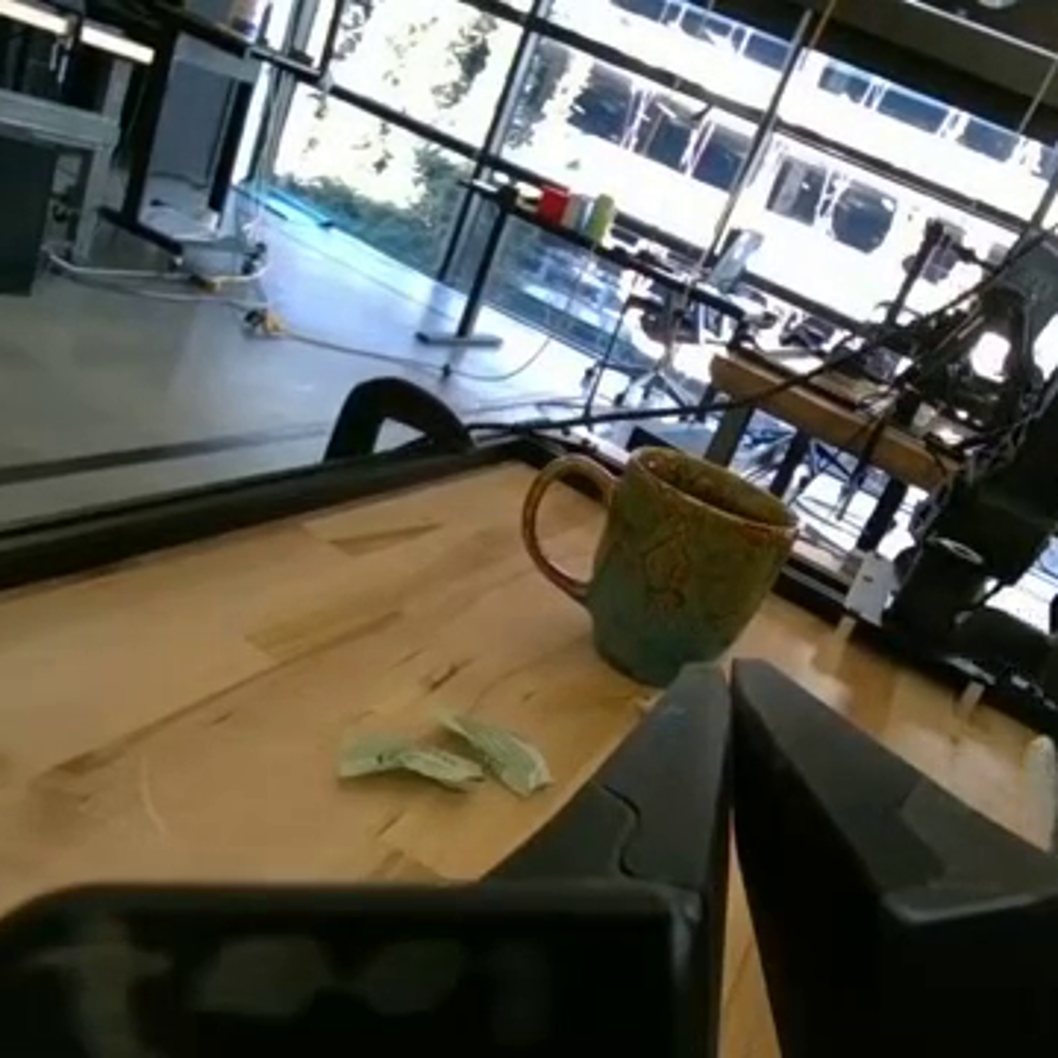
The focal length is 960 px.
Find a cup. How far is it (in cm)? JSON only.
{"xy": [697, 530], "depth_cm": 49.8}
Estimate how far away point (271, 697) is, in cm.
39.2
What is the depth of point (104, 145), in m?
3.544
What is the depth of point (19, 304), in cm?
321.9
